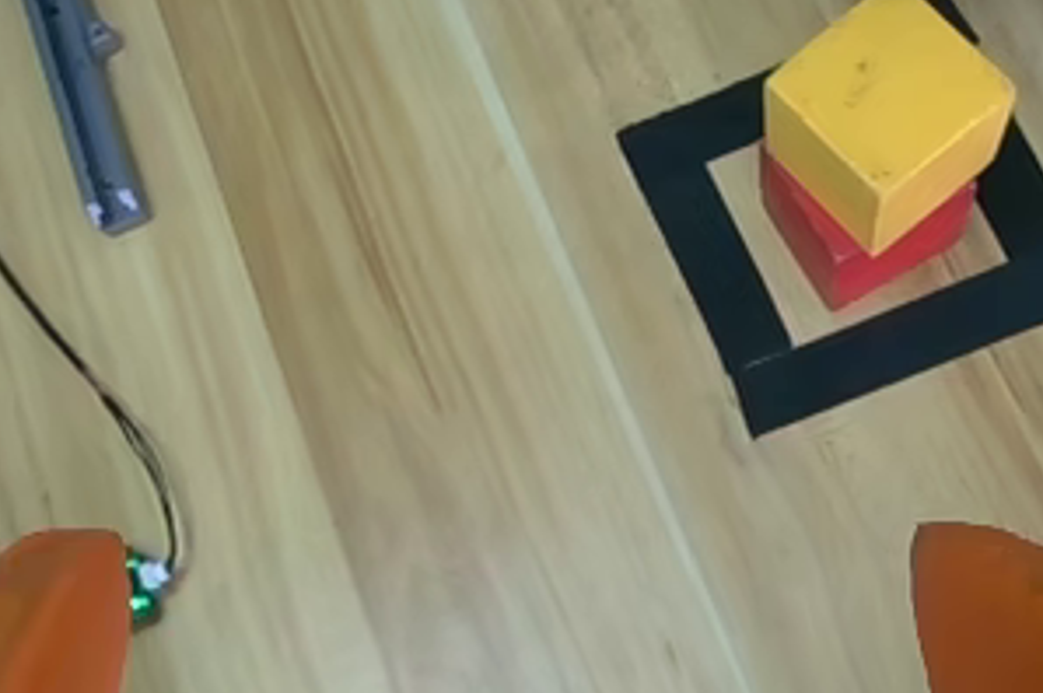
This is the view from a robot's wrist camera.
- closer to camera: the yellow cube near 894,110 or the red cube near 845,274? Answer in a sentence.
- Looking at the yellow cube near 894,110 and the red cube near 845,274, the camera sits closer to the yellow cube.
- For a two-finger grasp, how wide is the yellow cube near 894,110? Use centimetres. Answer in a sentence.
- Edge to edge, the yellow cube near 894,110 spans 5 cm.
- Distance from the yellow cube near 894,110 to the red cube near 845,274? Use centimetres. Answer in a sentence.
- A straight line from the red cube near 845,274 to the yellow cube near 894,110 would be 6 cm long.
